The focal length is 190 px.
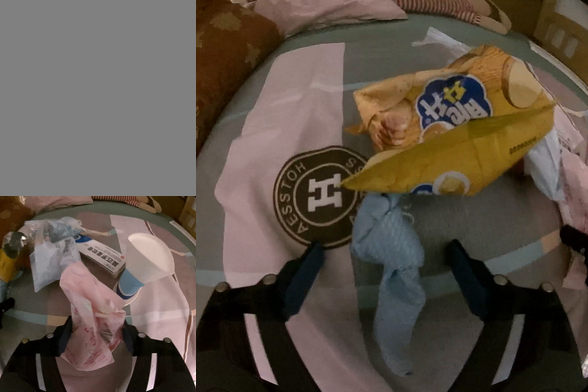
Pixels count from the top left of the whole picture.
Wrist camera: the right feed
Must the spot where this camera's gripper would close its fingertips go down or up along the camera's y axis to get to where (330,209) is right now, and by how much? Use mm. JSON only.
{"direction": "up", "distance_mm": 25}

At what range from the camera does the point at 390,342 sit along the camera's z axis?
0.087 m

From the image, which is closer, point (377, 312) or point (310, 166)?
point (377, 312)

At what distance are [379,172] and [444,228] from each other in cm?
6.4

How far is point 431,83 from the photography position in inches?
3.13

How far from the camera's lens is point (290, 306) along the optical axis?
0.204 feet

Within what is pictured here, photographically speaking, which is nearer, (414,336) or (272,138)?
(414,336)

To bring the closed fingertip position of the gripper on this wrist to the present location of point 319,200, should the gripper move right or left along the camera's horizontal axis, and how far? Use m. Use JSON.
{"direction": "left", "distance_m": 0.044}

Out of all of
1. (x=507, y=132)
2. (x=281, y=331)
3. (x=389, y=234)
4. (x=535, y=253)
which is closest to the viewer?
(x=281, y=331)

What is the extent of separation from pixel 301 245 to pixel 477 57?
0.498 feet

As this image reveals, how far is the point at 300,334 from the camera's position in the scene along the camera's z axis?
83 mm

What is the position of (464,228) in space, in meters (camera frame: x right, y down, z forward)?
(0.051, 0.022, 0.122)

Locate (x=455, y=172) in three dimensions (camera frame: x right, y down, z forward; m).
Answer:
(0.030, -0.011, 0.082)

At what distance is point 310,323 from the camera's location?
0.286ft

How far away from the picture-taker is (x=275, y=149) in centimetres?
13.7

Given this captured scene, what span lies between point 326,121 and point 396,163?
0.109m

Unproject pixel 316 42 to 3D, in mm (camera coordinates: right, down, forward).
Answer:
(-152, -318, 262)

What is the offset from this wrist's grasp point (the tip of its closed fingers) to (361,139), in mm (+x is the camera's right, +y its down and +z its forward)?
(-19, -80, 17)

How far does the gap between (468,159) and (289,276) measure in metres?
0.100

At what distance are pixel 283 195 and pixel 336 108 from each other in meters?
0.100

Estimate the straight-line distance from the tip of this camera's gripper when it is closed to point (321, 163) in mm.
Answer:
77

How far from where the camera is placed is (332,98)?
169 mm

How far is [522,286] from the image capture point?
10.3cm

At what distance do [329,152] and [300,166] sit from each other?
0.085ft

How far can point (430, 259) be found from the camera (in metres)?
0.112

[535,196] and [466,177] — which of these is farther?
[535,196]

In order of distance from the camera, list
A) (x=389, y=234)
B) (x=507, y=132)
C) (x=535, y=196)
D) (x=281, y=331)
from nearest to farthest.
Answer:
(x=281, y=331)
(x=507, y=132)
(x=389, y=234)
(x=535, y=196)
